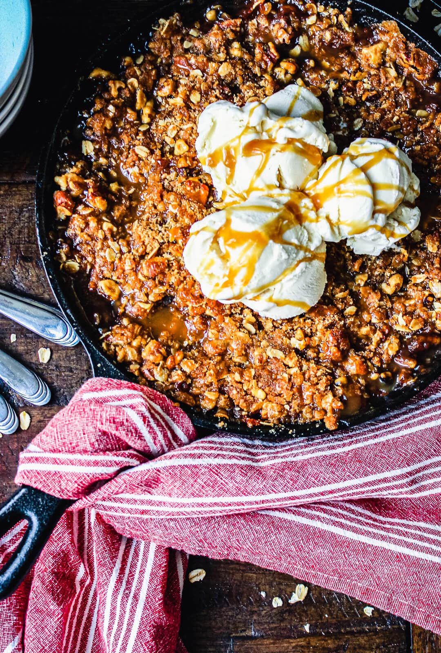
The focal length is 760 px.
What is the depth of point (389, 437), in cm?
47.0
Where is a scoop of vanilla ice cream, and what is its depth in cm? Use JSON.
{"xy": [259, 256], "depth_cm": 41.7}
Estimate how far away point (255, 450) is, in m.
0.47
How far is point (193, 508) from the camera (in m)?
0.46
